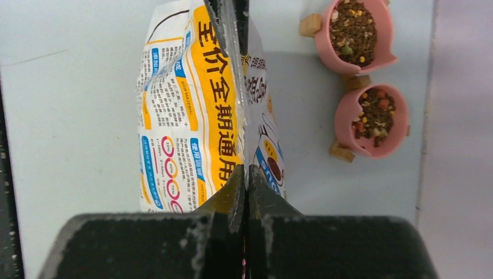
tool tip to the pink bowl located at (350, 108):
309mm
